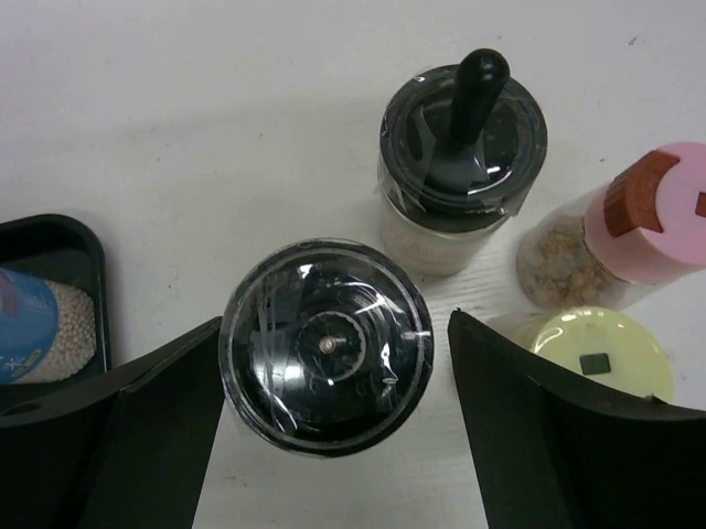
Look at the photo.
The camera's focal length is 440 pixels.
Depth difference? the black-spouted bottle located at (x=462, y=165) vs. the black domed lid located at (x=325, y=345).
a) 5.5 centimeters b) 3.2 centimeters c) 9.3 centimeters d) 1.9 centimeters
b
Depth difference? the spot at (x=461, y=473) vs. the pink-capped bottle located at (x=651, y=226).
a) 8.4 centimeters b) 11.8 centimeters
a
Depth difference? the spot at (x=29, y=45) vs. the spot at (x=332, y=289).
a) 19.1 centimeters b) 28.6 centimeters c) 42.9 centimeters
a
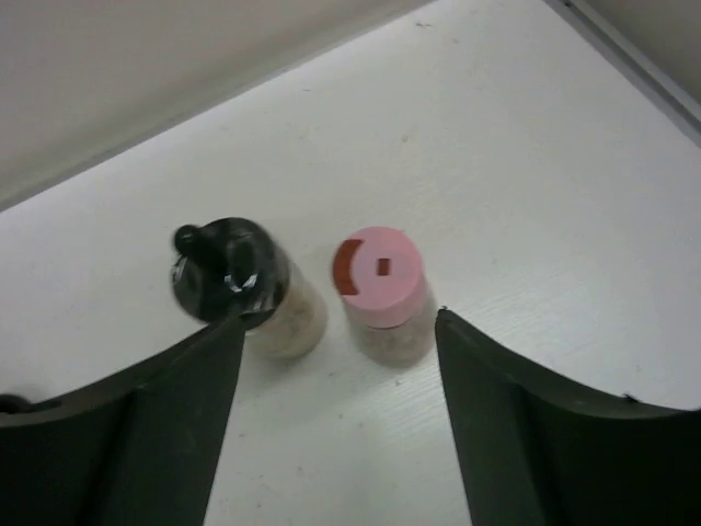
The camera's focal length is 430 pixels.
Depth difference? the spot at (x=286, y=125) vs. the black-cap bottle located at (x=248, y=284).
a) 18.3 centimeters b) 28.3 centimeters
a
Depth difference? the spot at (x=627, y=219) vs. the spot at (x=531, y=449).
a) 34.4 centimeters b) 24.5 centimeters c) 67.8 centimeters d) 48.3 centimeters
b
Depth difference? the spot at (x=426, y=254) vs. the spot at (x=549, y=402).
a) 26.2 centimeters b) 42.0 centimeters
a
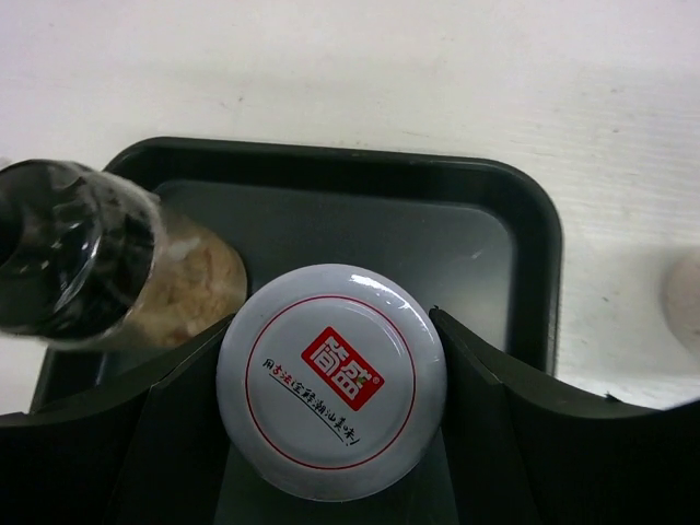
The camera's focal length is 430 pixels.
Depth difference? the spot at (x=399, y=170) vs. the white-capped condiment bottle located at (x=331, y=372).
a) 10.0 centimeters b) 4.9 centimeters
a
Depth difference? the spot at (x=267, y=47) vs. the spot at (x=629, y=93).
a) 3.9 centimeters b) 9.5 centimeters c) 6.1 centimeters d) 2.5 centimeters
a
